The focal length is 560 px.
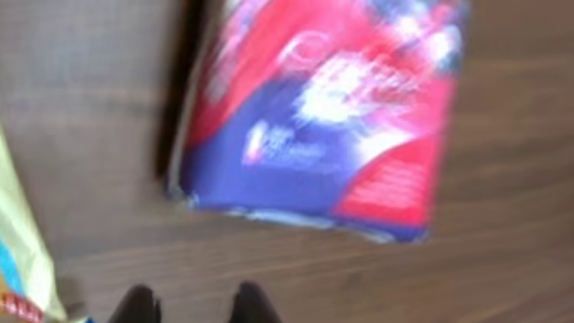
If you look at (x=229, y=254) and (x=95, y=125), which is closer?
(x=95, y=125)

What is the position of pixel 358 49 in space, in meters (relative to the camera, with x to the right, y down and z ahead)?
(0.031, -0.051, 0.260)

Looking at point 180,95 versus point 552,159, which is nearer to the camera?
point 180,95

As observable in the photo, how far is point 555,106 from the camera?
41.8 cm

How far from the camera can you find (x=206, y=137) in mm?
238

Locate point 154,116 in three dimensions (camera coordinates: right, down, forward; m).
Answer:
(-0.066, -0.022, 0.275)

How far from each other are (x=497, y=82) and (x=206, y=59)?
0.738 feet

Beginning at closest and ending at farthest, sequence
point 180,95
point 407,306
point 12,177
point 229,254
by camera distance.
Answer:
point 12,177 < point 180,95 < point 229,254 < point 407,306

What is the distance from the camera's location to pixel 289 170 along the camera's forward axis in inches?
9.97

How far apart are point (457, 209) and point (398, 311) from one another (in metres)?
0.075

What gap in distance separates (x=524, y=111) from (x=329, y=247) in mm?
170

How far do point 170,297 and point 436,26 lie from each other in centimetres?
18.9

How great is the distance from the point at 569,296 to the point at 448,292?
0.114m

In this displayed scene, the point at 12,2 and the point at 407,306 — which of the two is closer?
the point at 12,2

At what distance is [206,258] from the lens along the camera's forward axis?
0.299m

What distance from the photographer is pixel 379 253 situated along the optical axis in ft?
1.170

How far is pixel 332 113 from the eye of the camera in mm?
257

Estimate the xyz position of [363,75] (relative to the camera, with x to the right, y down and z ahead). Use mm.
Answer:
(34, -40, 262)

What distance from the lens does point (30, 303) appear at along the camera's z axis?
239 mm

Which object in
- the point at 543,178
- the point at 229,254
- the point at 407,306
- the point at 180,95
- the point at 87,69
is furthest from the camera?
the point at 543,178

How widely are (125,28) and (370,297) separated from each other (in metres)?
0.215

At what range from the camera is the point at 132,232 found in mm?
276

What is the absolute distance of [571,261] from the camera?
0.445 meters
